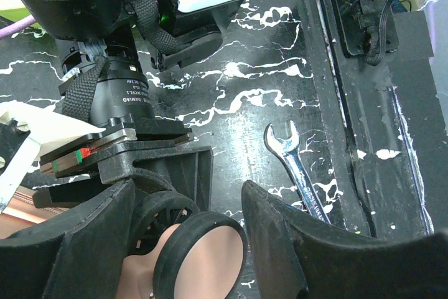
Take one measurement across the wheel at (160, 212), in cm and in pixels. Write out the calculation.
Actual size ≈ 3.9 cm
Endpoints: (129, 239), (183, 195)
Size in pixels = √((183 − 129)² + (239 − 195)²) = 70 px
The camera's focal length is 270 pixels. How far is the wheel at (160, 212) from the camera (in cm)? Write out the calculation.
Distance = focal length × actual size ÷ size in pixels = 270 × 3.9 ÷ 70 = 15.0 cm
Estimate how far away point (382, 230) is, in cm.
33.1
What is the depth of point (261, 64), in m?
0.342
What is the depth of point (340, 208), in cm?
33.1
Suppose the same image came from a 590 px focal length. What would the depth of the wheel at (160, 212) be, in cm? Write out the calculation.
Distance = focal length × actual size ÷ size in pixels = 590 × 3.9 ÷ 70 = 32.9 cm
